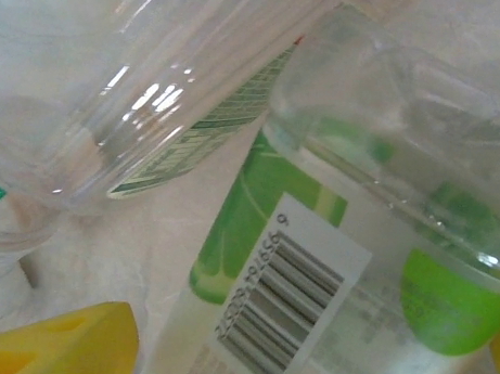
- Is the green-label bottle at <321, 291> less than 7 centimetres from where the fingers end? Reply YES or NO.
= YES.
